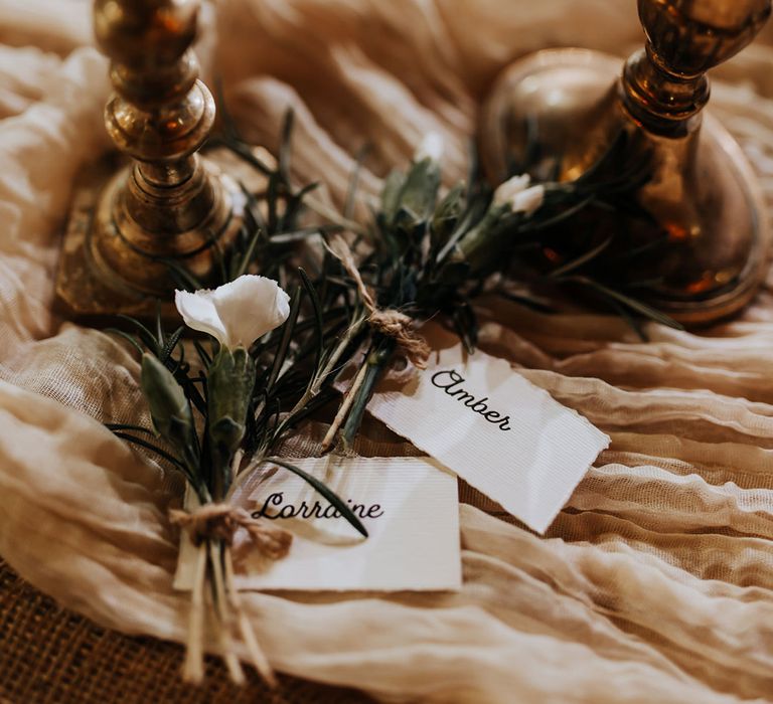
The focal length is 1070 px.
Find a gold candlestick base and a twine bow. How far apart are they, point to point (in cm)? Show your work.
Gold candlestick base: at (578, 133), depth ≈ 41.6 cm
Twine bow: at (384, 317), depth ≈ 35.5 cm
Gap across the image ≈ 10.5 cm
Depth gap = 41.6 − 35.5 = 6.1 cm
Total distance = √(gap across the image² + depth gap²) = √(10.5² + 6.1²) = 12.1 cm
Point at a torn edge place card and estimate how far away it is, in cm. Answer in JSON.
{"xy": [335, 544], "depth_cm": 32.9}
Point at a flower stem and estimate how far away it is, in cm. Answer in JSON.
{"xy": [247, 627], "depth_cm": 30.8}
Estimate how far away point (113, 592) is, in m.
0.320
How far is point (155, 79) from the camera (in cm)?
31.2
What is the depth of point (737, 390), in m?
0.390
